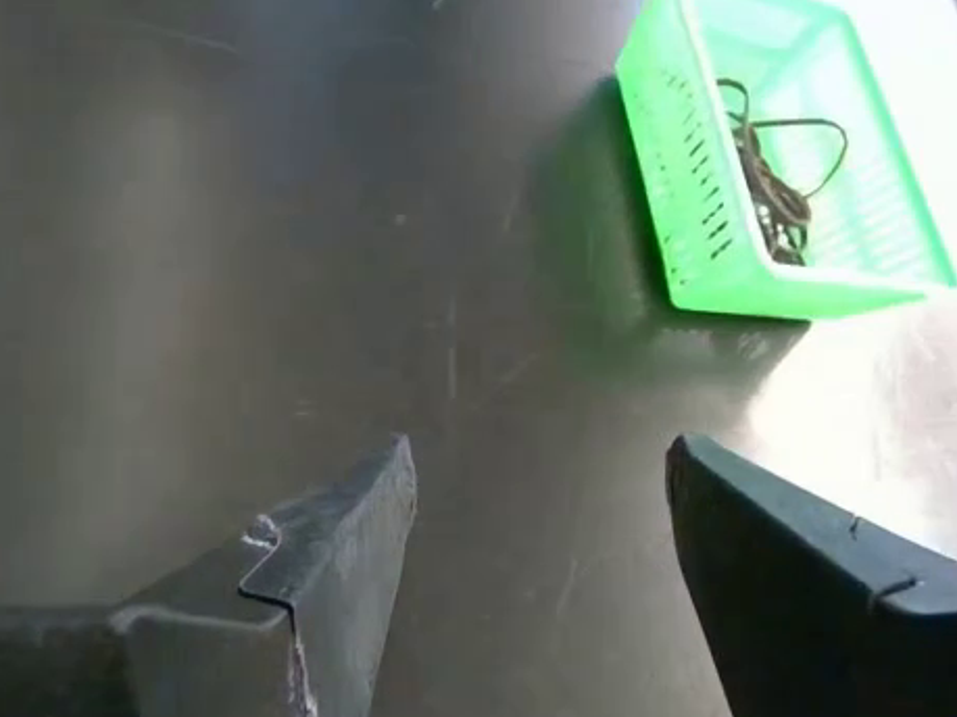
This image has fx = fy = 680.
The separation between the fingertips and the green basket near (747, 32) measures 282 mm.
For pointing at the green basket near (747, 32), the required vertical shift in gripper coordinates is up.
